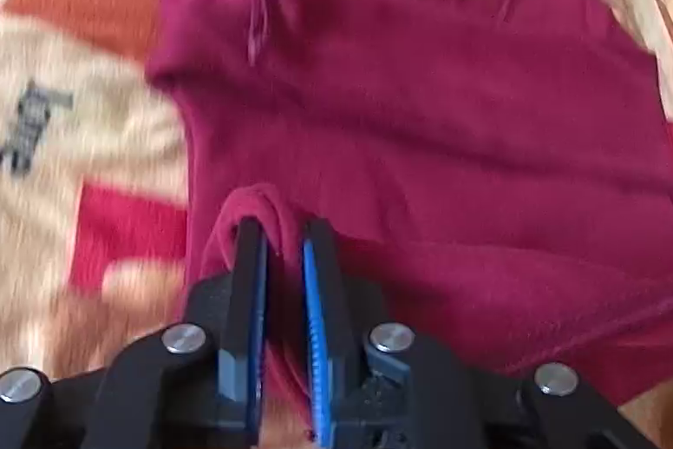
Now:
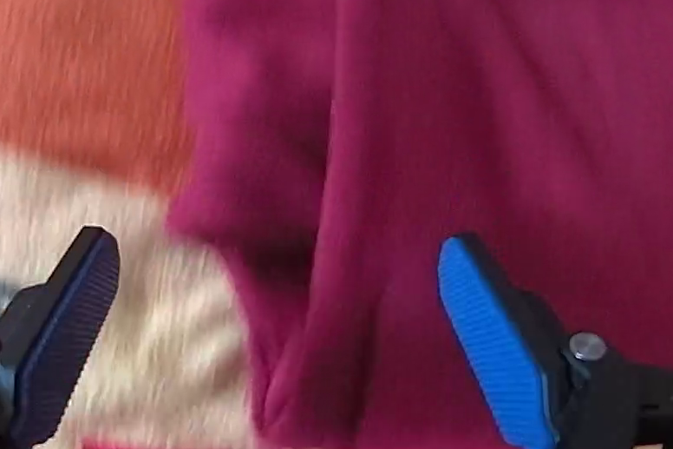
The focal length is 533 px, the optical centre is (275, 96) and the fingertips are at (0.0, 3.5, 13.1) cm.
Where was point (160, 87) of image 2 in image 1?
[144, 11]
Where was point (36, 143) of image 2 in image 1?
[75, 30]
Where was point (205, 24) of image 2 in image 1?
out of view
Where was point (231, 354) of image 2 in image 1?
[174, 142]
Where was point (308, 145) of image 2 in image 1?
[222, 30]
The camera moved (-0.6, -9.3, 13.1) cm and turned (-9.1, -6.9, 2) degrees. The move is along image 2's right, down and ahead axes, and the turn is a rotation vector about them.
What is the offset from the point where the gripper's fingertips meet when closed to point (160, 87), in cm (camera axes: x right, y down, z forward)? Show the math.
Same point in image 1: (144, 11)
Lens distortion: small
With the camera's turn undone = (144, 11) rotated by (9.1, 6.9, -2) degrees = (202, -72)
Shift in y = -72 − 87 = -159 px
Pixels from centre = -72 − 96 = -168 px
Depth = (focal length × move down − pixels from centre × move ahead) ÷ shift = (533 × (-9.3) − (-168) × 13.1) ÷ (-159) = (-4956.9 − (-2200.8)) ÷ (-159) = -2756.1 ÷ (-159) = 17.3 cm
Right of the camera = (x − centre x) × depth ÷ focal length = (160 − 275) × 17.3 ÷ 533 = -3.7 cm
Down from the camera = (y − centre y) × depth ÷ focal length = (87 − 96) × 17.3 ÷ 533 = -0.3 cm
From the fingertips = (right, down, depth) − fingertips = (-3.7, -0.3, 17.3) − (0.0, 3.5, 13.1) = (-3.7, -3.8, 4.2) cm
Between the fingers? no
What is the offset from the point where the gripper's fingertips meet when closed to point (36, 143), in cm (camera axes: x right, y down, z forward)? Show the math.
Same point in image 1: (75, 30)
Lens distortion: significant, but it mostly cancels in the depth
With the camera's turn undone = (75, 30) rotated by (9.1, 6.9, -2) degrees = (137, -48)
Shift in y = -48 − 143 = -191 px
Pixels from centre = -48 − 96 = -144 px
Depth = (focal length × move down − pixels from centre × move ahead) ÷ shift = (533 × (-9.3) − (-144) × 13.1) ÷ (-191) = (-4956.9 − (-1886.4)) ÷ (-191) = -3070.5 ÷ (-191) = 16.1 cm
Right of the camera ≈ -7.8 cm
Down from the camera ≈ 1.5 cm
From the fingertips = (right, down, depth) − fingertips = (-7.8, 1.5, 16.1) − (0.0, 3.5, 13.1) = (-7.8, -2.0, 3.0) cm
Between the fingers? no
